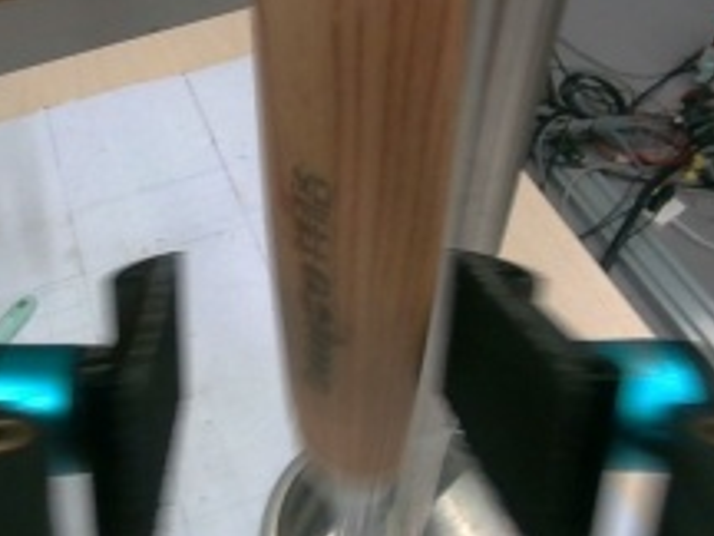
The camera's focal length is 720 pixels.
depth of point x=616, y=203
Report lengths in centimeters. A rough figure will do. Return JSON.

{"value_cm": 138}

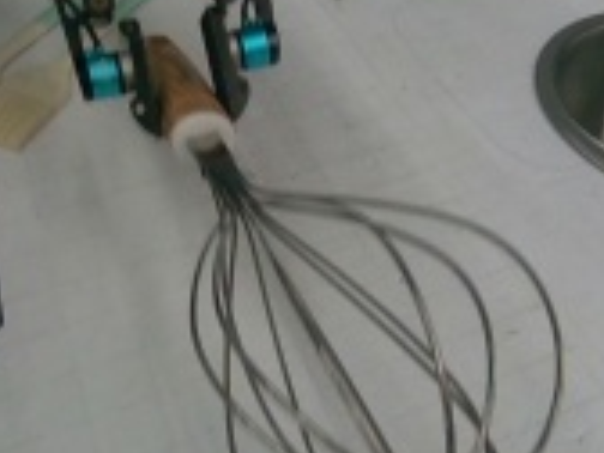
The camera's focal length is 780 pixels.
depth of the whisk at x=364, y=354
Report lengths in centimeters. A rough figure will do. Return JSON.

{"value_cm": 28}

